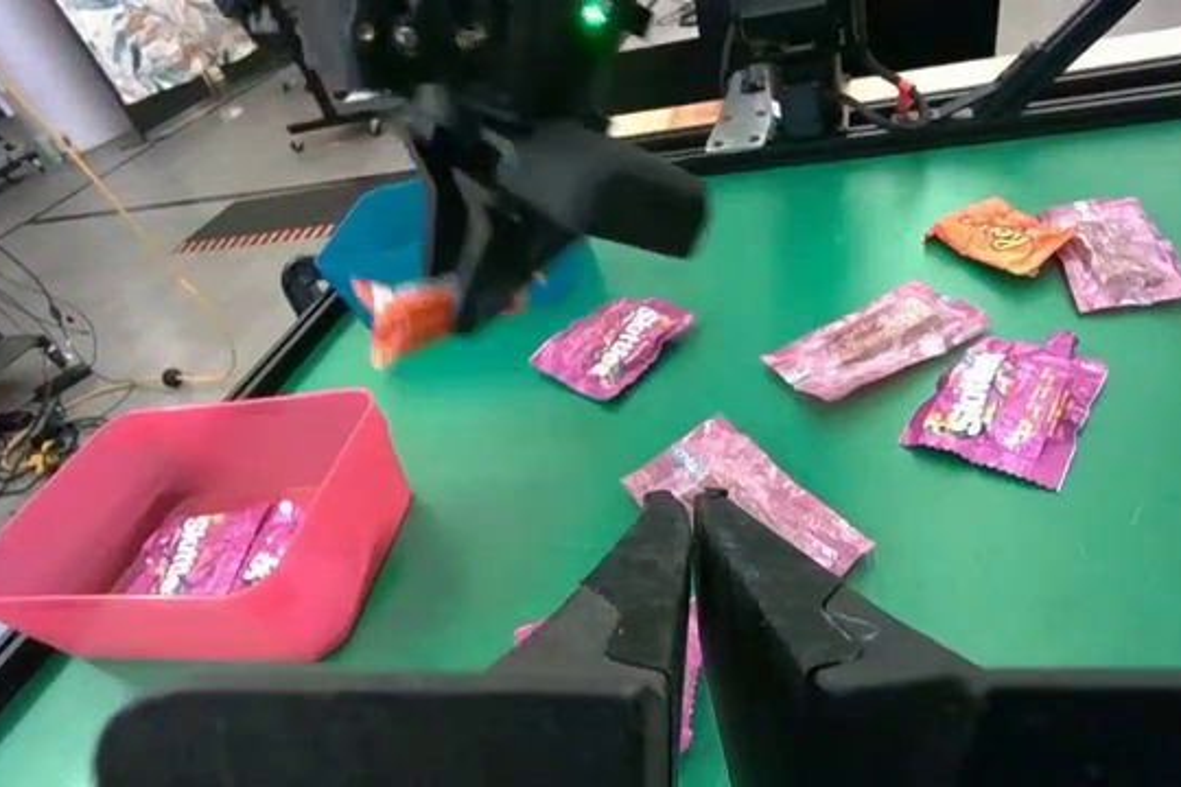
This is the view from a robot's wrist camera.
<question>Which way should the gripper drift, left or right, to steer clear of the paler translucent pink packet at (1127, 272)?
A: right B: left</question>
<answer>B</answer>
<question>In a swap of the paler translucent pink packet at (1127, 272) and the pale pink packet at (913, 324), is the pale pink packet at (913, 324)'s trip across the image toward the left or right?
A: right B: left</question>
<answer>A</answer>
<question>Is the horizontal gap from the pale pink packet at (913, 324) to the right edge bigger than half the image width?
A: yes B: no</question>
<answer>B</answer>
<question>Which side of the orange-red packet at (985, 230) do I nudge, left or right, so it ends up farther from the middle of the image?
A: left B: right</question>
<answer>A</answer>
